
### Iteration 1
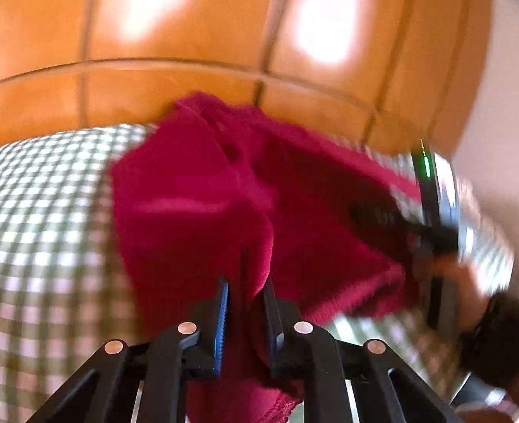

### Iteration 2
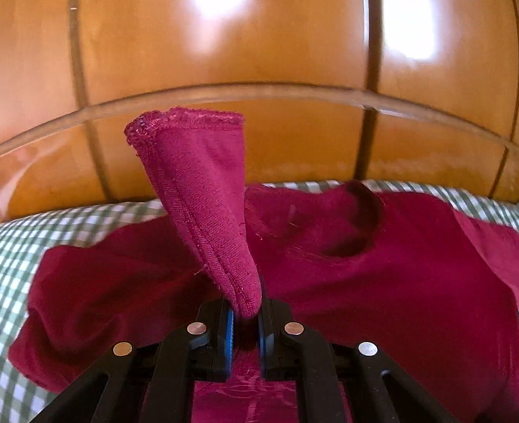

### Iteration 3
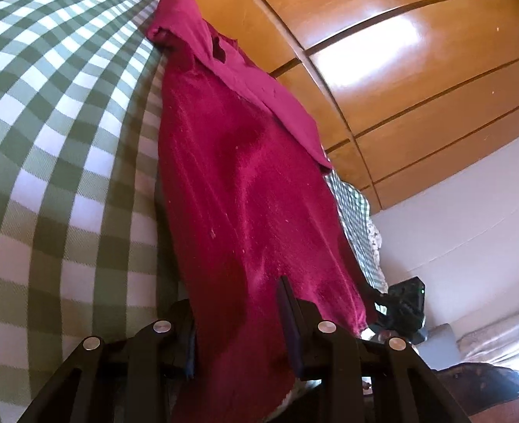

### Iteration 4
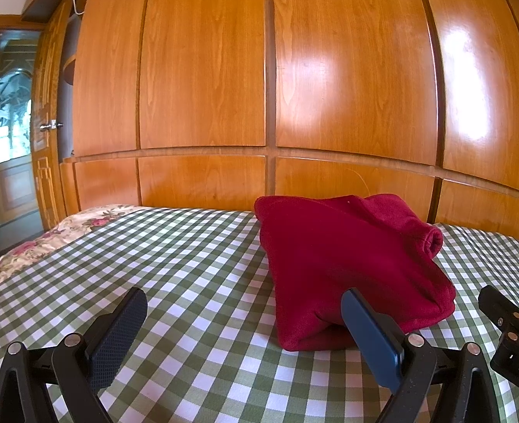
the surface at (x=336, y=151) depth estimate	47 cm.
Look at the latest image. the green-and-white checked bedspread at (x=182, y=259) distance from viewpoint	33 cm.
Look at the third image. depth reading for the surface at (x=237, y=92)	28 cm.
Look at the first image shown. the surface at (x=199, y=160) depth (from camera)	24 cm.
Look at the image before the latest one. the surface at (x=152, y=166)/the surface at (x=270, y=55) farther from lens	The surface at (x=270, y=55).
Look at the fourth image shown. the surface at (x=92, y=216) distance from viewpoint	45 cm.
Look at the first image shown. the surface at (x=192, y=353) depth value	6 cm.
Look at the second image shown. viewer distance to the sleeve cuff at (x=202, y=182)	7 cm.
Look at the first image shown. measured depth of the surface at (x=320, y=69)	49 cm.
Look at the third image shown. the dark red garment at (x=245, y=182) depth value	19 cm.
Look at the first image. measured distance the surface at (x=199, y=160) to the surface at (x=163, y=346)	21 cm.
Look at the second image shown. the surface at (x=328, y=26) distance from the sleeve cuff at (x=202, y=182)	27 cm.
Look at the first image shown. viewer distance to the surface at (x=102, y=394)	4 cm.
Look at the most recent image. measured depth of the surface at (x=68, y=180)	73 cm.
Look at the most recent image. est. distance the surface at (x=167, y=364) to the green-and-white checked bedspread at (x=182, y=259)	18 cm.
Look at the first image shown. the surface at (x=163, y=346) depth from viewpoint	6 cm.
